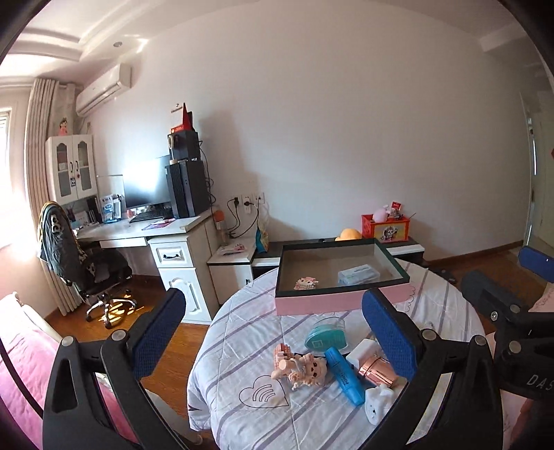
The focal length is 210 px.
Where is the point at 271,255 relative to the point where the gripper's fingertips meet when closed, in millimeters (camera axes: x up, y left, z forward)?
(-151, 5, 1303)

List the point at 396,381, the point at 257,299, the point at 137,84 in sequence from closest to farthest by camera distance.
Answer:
the point at 396,381, the point at 257,299, the point at 137,84

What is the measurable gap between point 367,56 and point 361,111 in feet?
1.772

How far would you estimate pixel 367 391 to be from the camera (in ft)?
0.604

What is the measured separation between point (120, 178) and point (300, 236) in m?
1.805

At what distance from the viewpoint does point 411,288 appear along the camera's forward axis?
39.9 centimetres

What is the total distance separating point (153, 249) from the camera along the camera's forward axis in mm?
1181

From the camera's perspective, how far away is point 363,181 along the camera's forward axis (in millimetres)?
1461

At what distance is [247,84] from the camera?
1345 millimetres

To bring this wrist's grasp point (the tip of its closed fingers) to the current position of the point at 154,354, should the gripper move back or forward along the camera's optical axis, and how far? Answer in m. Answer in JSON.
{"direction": "back", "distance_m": 0.061}

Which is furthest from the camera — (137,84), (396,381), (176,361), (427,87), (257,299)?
(137,84)

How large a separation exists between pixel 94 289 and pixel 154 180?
1.016 metres

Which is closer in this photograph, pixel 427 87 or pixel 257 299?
pixel 257 299

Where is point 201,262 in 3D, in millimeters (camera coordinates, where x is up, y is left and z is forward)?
(-219, 442, 1280)

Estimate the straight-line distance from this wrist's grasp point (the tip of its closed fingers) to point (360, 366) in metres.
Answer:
0.218

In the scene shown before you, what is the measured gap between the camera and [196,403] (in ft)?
0.888

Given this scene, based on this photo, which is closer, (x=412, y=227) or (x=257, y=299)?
(x=257, y=299)

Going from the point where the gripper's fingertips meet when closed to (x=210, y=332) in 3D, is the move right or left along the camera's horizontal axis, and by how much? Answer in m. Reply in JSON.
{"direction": "left", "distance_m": 0.119}

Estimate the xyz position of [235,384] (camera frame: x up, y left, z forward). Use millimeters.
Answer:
(-231, 54, 250)

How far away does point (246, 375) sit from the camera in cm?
26.6

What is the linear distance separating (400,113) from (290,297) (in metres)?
1.665

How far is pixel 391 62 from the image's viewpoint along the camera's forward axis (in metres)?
1.143

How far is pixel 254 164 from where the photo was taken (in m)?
1.513

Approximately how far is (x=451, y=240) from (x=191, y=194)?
7.365 feet

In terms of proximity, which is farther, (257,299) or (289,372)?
(257,299)

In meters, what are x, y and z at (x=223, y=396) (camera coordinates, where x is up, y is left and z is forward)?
(-0.241, 0.070, 0.228)

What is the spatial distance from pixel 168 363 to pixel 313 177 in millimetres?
1592
